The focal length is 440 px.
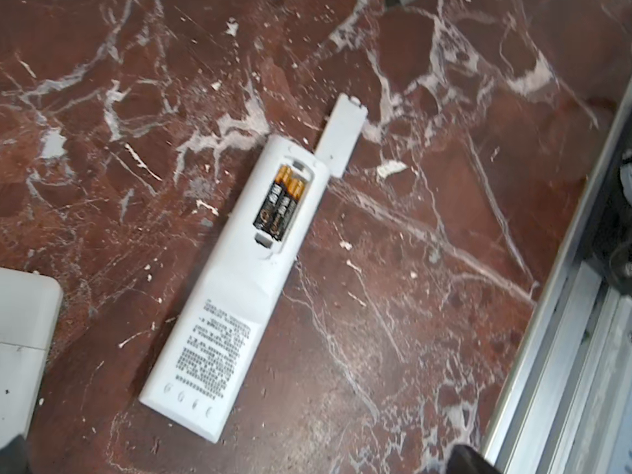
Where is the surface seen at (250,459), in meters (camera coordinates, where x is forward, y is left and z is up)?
(0.257, 0.041, -0.122)

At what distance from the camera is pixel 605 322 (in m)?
0.402

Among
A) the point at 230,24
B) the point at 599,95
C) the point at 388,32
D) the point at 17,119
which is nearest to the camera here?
the point at 17,119

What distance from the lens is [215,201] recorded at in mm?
285

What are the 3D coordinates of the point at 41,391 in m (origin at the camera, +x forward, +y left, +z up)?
(0.217, 0.150, -0.079)

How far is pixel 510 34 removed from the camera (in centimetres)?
45.3

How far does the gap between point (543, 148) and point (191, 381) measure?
36.1cm

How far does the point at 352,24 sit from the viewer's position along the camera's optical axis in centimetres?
37.5

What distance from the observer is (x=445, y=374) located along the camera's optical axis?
1.077ft

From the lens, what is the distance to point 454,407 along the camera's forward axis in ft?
1.065

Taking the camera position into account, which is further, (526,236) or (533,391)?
(526,236)

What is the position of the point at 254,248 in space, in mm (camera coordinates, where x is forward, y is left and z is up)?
(268, 40, -7)

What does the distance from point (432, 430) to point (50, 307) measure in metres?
0.253

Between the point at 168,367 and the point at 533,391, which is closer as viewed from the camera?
the point at 168,367

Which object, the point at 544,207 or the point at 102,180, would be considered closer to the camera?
the point at 102,180

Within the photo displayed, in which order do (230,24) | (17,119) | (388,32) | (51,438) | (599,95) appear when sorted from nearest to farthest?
(51,438) → (17,119) → (230,24) → (388,32) → (599,95)

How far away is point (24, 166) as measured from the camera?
0.238 meters

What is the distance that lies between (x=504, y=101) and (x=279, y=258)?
10.70 inches

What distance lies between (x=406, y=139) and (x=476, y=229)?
0.281 ft

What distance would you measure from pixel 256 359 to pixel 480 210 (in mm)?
218

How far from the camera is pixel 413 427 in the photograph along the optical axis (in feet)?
1.009

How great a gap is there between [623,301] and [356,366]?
0.251m

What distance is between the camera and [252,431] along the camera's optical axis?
0.857 ft
